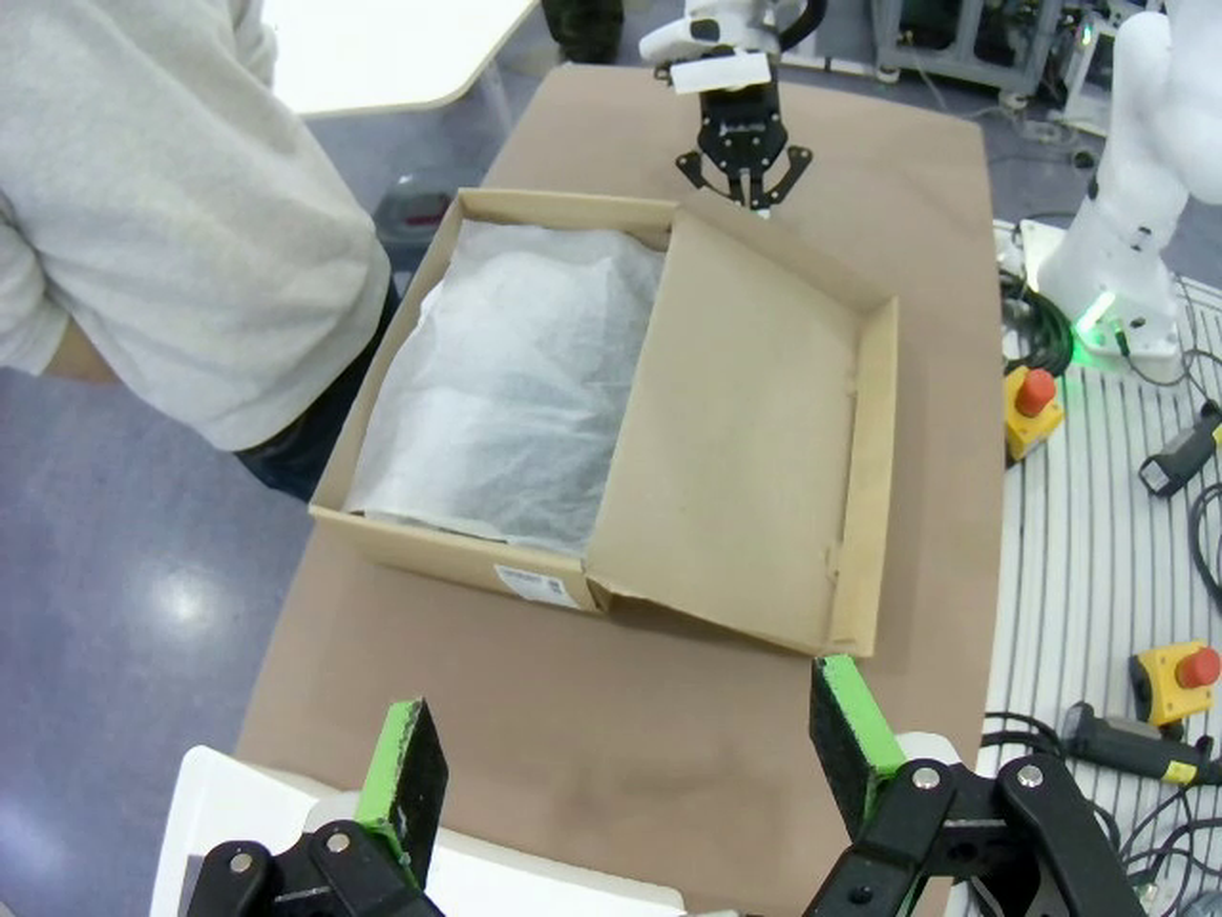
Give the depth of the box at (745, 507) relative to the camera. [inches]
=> around 20.2 in
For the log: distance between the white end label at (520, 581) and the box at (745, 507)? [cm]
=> around 17.6 cm
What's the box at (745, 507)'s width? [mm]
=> around 439 mm
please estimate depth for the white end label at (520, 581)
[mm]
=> around 495 mm
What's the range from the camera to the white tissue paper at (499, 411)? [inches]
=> around 20.9 in
